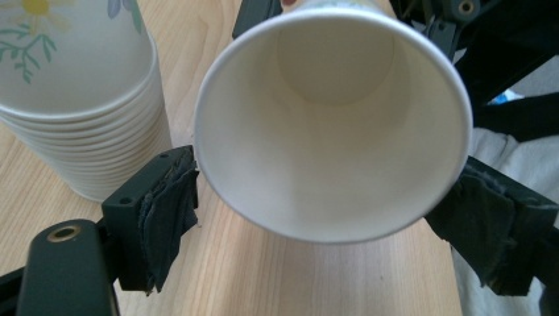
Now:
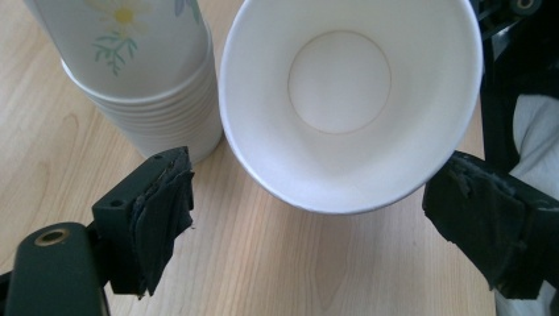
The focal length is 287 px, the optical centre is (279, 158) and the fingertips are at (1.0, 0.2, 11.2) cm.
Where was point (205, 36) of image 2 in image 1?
[148, 47]
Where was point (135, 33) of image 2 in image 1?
[52, 29]
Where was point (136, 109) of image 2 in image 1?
[59, 128]
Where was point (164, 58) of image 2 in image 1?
[94, 65]
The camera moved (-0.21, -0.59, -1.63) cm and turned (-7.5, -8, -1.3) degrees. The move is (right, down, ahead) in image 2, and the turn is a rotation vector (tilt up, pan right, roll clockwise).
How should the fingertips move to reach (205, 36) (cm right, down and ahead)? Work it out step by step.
In image 1: (148, 47)
Lens distortion: small
With the camera's turn undone = (148, 47) rotated by (7.5, 8, 1.3) degrees = (190, 6)
Disparity in y = 6 − 36 = -30 px
Pixels from centre = 6 − 158 = -152 px
Depth = (focal length × move down − pixels from centre × move ahead) / disparity = (287 × (-0.59) − (-152) × (-1.63)) / (-30) = (-169.33 − 247.76) / (-30) = -417.09 / (-30) = 13.9 cm
Right of the camera = (x − centre x) × depth / focal length = (205 − 279) × 13.9 / 287 = -3.6 cm
Down from the camera = (y − centre y) × depth / focal length = (36 − 158) × 13.9 / 287 = -5.9 cm
Offset = (right, down, depth) − fingertips = (-3.6, -5.9, 13.9) − (1.0, 0.2, 11.2) = (-4.6, -6.1, 2.7) cm
Would the fingertips close on that exact spot? no
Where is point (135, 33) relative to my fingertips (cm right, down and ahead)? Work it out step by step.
In image 1: (52, 29)
Lens distortion: small
With the camera's turn undone = (52, 29) rotated by (7.5, 8, 1.3) degrees = (102, -9)
Disparity in y = -9 − 33 = -42 px
Pixels from centre = -9 − 158 = -167 px
Depth = (focal length × move down − pixels from centre × move ahead) / disparity = (287 × (-0.59) − (-167) × (-1.63)) / (-42) = (-169.33 − 272.21) / (-42) = -441.54 / (-42) = 10.5 cm
Right of the camera = (x − centre x) × depth / focal length = (135 − 279) × 10.5 / 287 = -5.3 cm
Down from the camera = (y − centre y) × depth / focal length = (33 − 158) × 10.5 / 287 = -4.6 cm
Offset = (right, down, depth) − fingertips = (-5.3, -4.6, 10.5) − (1.0, 0.2, 11.2) = (-6.3, -4.8, -0.7) cm
Would the fingertips close on that exact spot? no
